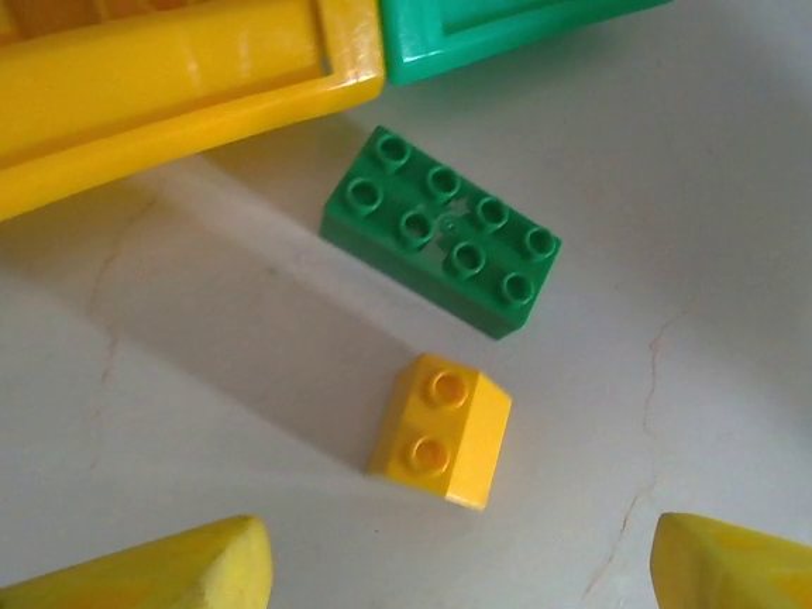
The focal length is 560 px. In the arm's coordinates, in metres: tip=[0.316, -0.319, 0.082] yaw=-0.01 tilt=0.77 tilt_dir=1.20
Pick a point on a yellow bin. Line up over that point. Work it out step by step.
Yellow bin: pixel (155, 78)
Where the gripper would land: (387, 523)
Gap right in the image: about -0.061 m
Gap up in the image: about 0.094 m
Image right, in the arm's axes = (cos(yaw), sin(yaw)) = (cos(-0.01), sin(-0.01)) = (1.000, -0.010)
Image up, in the arm's axes = (-sin(yaw), cos(yaw)) = (0.010, 1.000)
Move = gap right * image right + gap up * image up = -0.061 * (1.000, -0.010) + 0.094 * (0.010, 1.000) = (-0.060, 0.095) m
Goal = tip + move = (0.316, -0.319) + (-0.060, 0.095) = (0.256, -0.224) m
Distance to move = sqrt((-0.060)^2 + 0.095^2) = 0.112 m
Already lined up (within 0.02 m)? 0.112 >= 0.02, so no
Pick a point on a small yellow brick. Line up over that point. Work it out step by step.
Small yellow brick: pixel (440, 432)
Where the gripper would land: (387, 523)
Gap right in the image: about 0.007 m
Gap up in the image: about 0.022 m
Image right, in the arm's axes = (cos(yaw), sin(yaw)) = (cos(-0.01), sin(-0.01)) = (1.000, -0.010)
Image up, in the arm's axes = (-sin(yaw), cos(yaw)) = (0.010, 1.000)
Move = gap right * image right + gap up * image up = 0.007 * (1.000, -0.010) + 0.022 * (0.010, 1.000) = (0.007, 0.022) m
Goal = tip + move = (0.316, -0.319) + (0.007, 0.022) = (0.323, -0.297) m
Distance to move = sqrt(0.007^2 + 0.022^2) = 0.023 m
Already lined up (within 0.02 m)? 0.023 >= 0.02, so no
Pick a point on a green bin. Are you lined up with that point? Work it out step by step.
Green bin: pixel (494, 28)
Where the gripper would land: (387, 523)
Gap right in the image: about 0.020 m
Gap up in the image: about 0.133 m
Image right, in the arm's axes = (cos(yaw), sin(yaw)) = (cos(-0.01), sin(-0.01)) = (1.000, -0.010)
Image up, in the arm's axes = (-sin(yaw), cos(yaw)) = (0.010, 1.000)
Move = gap right * image right + gap up * image up = 0.020 * (1.000, -0.010) + 0.133 * (0.010, 1.000) = (0.021, 0.133) m
Goal = tip + move = (0.316, -0.319) + (0.021, 0.133) = (0.337, -0.186) m
Distance to move = sqrt(0.021^2 + 0.133^2) = 0.135 m
Lined up (within 0.02 m)? 0.135 >= 0.02, so no
